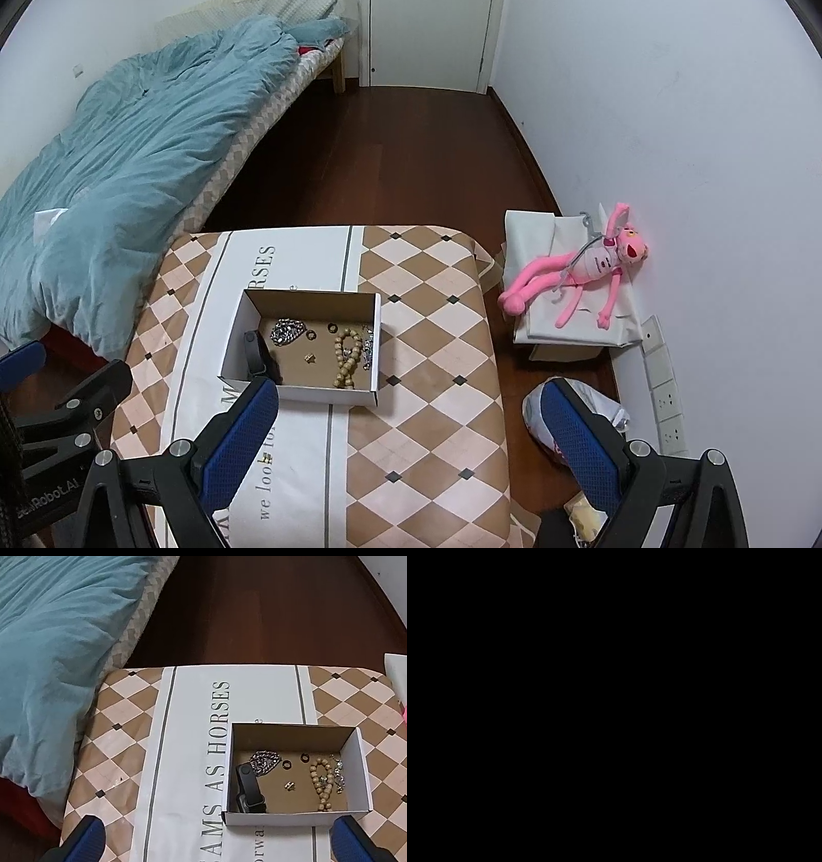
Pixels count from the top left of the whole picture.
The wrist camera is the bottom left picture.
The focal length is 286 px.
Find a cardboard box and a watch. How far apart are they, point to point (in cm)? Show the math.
Cardboard box: pixel (295, 818), depth ~ 31.8 cm
Watch: pixel (249, 789), depth ~ 33.9 cm
Offset in the image plane ~ 6.4 cm
Depth offset = 33.9 - 31.8 = 2.1 cm
Straight-line distance = sqrt(offset in the image plane**2 + depth offset**2) = sqrt(6.4**2 + 2.1**2) = 6.7 cm
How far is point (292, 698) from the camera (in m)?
0.470
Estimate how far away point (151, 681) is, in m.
0.507
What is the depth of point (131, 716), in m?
0.469
